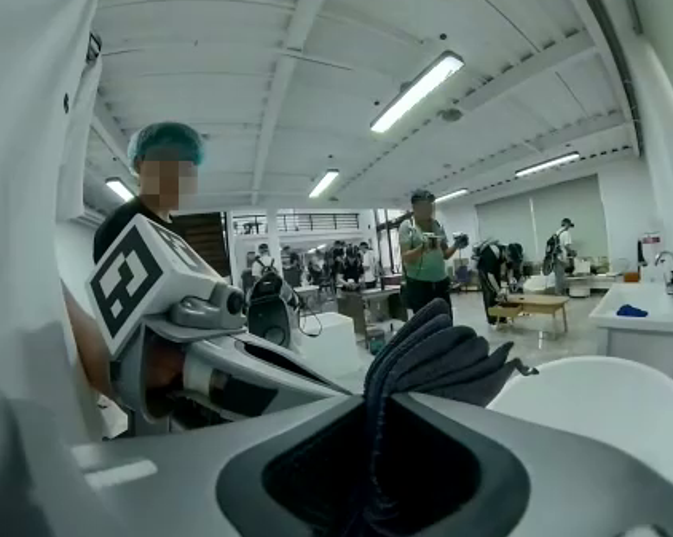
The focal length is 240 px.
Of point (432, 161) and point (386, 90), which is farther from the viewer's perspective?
point (432, 161)

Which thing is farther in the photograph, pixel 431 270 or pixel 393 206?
pixel 393 206

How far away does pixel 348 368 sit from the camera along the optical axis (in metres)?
2.585

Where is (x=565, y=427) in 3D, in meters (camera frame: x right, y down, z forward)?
(0.800, 0.588, 0.522)

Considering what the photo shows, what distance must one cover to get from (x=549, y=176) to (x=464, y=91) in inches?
124.61

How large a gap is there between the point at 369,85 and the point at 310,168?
2033mm

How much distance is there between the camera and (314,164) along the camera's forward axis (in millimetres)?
3886

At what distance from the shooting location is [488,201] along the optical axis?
14.087ft

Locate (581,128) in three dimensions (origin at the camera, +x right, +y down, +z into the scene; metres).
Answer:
(3.354, -2.103, 2.062)

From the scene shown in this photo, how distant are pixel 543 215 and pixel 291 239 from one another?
503.7cm

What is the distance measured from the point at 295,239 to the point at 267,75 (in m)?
2.958

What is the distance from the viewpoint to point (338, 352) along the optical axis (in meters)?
2.548

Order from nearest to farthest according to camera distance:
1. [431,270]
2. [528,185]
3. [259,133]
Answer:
1. [431,270]
2. [259,133]
3. [528,185]

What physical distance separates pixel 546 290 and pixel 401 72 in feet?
13.738

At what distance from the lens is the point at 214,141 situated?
2822 millimetres

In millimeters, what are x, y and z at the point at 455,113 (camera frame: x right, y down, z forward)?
(1136, -1594, 2005)

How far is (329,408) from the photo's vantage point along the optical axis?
8.5 cm

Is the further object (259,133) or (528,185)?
(528,185)

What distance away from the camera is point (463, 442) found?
53 millimetres

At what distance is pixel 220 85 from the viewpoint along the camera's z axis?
1.928 meters

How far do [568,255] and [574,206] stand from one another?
1.061 metres

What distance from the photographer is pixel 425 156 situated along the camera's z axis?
3647mm

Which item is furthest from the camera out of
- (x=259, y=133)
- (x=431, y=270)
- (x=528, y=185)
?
(x=528, y=185)
